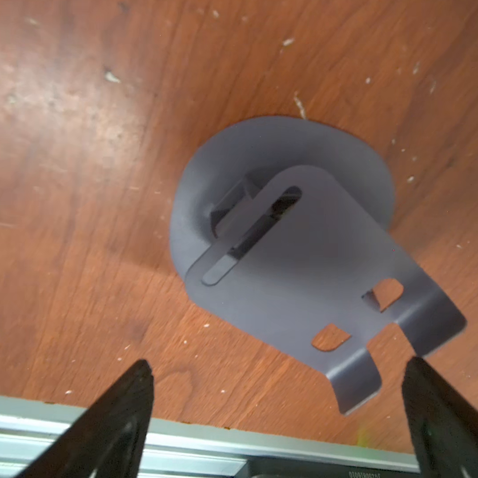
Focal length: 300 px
[INFO] gripper-frame up/down to the phone stand located at column 308, row 258 (millimeters): up 31
[INFO] axial distance tip to the phone stand located at column 308, row 258 (millimeters): 17
[INFO] the phone stand located at column 308, row 258 left-right offset (millimeters): right 8
